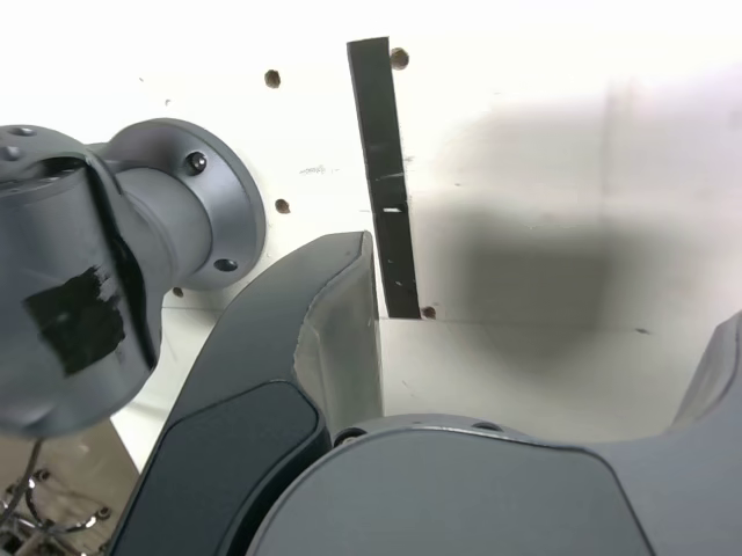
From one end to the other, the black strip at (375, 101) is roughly 15 centimetres.
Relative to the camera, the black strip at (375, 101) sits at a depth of 21 centimetres.
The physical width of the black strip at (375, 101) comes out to 2 centimetres.
